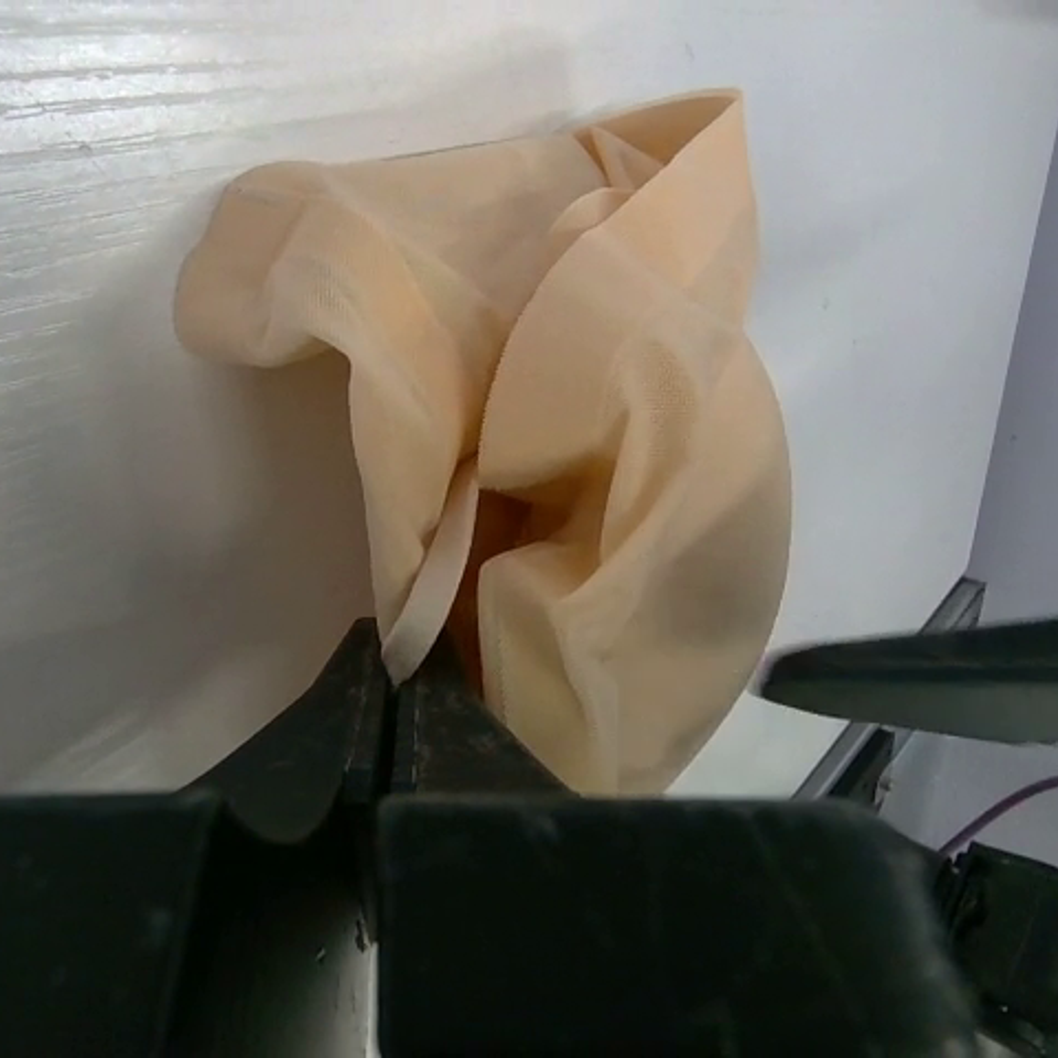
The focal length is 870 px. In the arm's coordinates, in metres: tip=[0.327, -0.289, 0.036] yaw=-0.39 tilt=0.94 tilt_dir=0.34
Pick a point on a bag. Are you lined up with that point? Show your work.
Bag: pixel (569, 441)
Going straight down, the gripper lands at: (402, 635)
Gap right in the image ~ 0.004 m
Gap up in the image ~ 0.037 m
Image right, in the arm's axes = (cos(yaw), sin(yaw)) = (cos(-0.39), sin(-0.39)) = (0.925, -0.380)
Image up, in the arm's axes = (-sin(yaw), cos(yaw)) = (0.380, 0.925)
Move = gap right * image right + gap up * image up = 0.004 * (0.925, -0.380) + 0.037 * (0.380, 0.925) = (0.018, 0.033) m
Goal = tip + move = (0.327, -0.289) + (0.018, 0.033) = (0.345, -0.256) m
Distance to move = sqrt(0.018**2 + 0.033**2) = 0.038 m
Lined up (within 0.02 m)? 0.038 >= 0.02, so no
